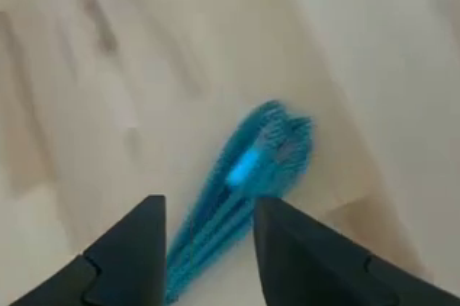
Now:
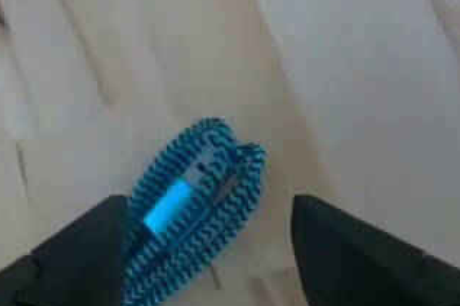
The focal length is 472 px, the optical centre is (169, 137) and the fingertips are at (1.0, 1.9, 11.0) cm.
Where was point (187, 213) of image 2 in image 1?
[259, 170]
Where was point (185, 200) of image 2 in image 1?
[255, 161]
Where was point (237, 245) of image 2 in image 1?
[300, 191]
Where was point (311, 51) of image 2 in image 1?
[347, 45]
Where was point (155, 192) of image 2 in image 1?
[234, 156]
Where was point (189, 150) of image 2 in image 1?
[255, 124]
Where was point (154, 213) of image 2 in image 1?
[234, 173]
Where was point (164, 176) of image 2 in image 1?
[239, 144]
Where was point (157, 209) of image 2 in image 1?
[235, 169]
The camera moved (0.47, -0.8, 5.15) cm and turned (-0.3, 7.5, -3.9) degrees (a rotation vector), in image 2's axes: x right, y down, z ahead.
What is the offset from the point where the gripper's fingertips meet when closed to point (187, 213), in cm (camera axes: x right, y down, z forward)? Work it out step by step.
Same point in image 1: (259, 170)
Lens distortion: small
Without the rotation = (259, 170) rotated by (0.3, -7.5, 3.9) degrees = (194, 171)
Shift in y = 171 − 213 = -42 px
Pixels from centre = 171 − 137 = 34 px
Depth = (focal length × move down − pixels from centre × move ahead) ÷ shift = (472 × (-0.8) − 34 × 5.15) ÷ (-42) = (-377.6 − 175.1) ÷ (-42) = -552.7 ÷ (-42) = 13.2 cm
Right of the camera = (x − centre x) × depth ÷ focal length = (187 − 169) × 13.2 ÷ 472 = 0.5 cm
Down from the camera = (y − centre y) × depth ÷ focal length = (213 − 137) × 13.2 ÷ 472 = 2.1 cm
From the fingertips = (right, down, depth) − fingertips = (0.5, 2.1, 13.2) − (1.0, 1.9, 11.0) = (-0.5, 0.2, 2.2) cm
If I closed now, would that point be between the fingertips? no
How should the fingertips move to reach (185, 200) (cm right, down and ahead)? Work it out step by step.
Same point in image 1: (255, 161)
Lens distortion: small
Without the rotation = (255, 161) rotated by (0.3, -7.5, 3.9) degrees = (191, 162)
Shift in y = 162 − 200 = -38 px
Pixels from centre = 162 − 137 = 25 px
Depth = (focal length × move down − pixels from centre × move ahead) ÷ shift = (472 × (-0.8) − 25 × 5.15) ÷ (-38) = (-377.6 − 128.75) ÷ (-38) = -506.35 ÷ (-38) = 13.3 cm
Right of the camera = (x − centre x) × depth ÷ focal length = (185 − 169) × 13.3 ÷ 472 = 0.5 cm
Down from the camera = (y − centre y) × depth ÷ focal length = (200 − 137) × 13.3 ÷ 472 = 1.8 cm
From the fingertips = (right, down, depth) − fingertips = (0.5, 1.8, 13.3) − (1.0, 1.9, 11.0) = (-0.5, -0.1, 2.3) cm
If I closed now, would that point be between the fingertips? no
